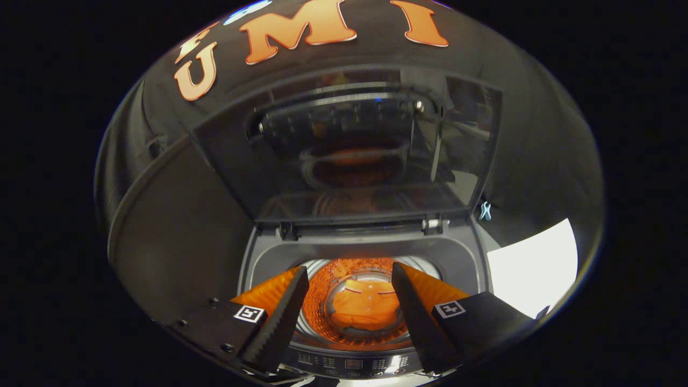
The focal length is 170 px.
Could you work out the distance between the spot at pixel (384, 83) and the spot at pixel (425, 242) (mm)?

250mm

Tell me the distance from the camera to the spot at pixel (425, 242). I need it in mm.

242mm

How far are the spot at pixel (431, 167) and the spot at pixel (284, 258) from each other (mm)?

283mm

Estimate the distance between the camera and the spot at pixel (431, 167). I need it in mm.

181mm

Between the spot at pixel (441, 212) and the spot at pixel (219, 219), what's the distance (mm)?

360mm

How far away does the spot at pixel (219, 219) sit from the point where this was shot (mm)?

231mm

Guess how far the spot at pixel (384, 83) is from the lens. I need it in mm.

123mm

